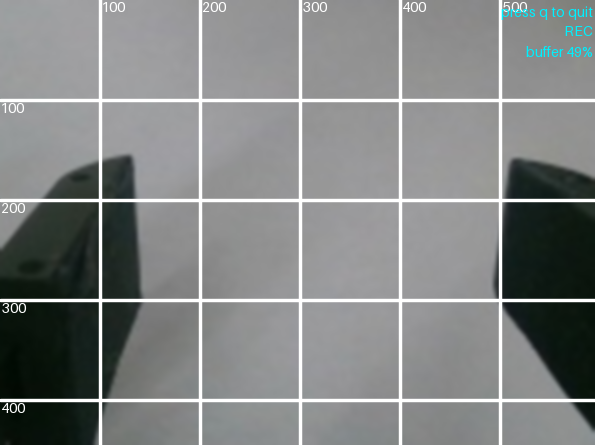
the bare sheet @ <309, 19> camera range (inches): 7
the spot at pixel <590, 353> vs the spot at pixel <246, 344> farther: spot at pixel <246, 344>
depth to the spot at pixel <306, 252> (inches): 6
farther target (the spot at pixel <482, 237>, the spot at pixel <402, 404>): spot at pixel <482, 237>
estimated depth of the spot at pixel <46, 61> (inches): 6
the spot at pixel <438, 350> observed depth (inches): 6
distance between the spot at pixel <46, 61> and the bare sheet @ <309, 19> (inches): 3
